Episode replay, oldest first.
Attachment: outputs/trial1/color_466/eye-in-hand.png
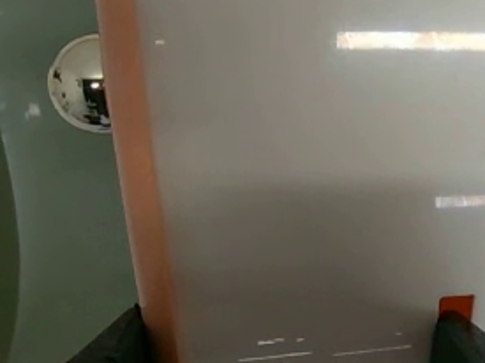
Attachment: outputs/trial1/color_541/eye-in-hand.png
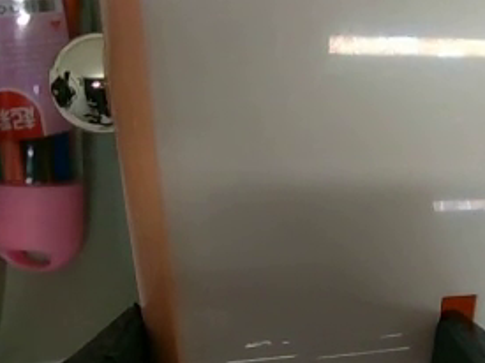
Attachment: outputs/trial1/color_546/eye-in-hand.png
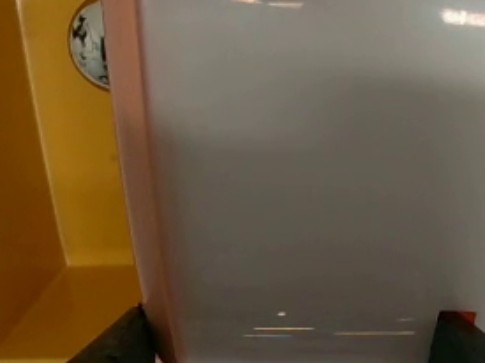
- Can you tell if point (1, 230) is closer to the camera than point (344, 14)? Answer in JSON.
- {"estimate": false}
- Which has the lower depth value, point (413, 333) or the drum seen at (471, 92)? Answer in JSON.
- {"estimate": "drum seen at (471, 92)"}
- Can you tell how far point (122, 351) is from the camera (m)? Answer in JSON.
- {"estimate_m": 0.119}
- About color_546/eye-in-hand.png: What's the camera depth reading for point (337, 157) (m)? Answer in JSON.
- {"estimate_m": 0.115}
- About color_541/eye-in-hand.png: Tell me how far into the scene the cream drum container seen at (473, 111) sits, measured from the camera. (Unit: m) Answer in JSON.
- {"estimate_m": 0.113}
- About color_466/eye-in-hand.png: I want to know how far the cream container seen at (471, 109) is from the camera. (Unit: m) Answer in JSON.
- {"estimate_m": 0.115}
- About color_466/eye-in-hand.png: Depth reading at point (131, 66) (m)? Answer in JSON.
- {"estimate_m": 0.110}
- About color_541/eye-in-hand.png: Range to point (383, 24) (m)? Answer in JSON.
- {"estimate_m": 0.108}
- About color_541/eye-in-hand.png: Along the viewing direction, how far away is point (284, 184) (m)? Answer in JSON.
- {"estimate_m": 0.114}
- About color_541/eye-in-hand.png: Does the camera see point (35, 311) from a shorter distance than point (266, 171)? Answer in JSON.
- {"estimate": false}
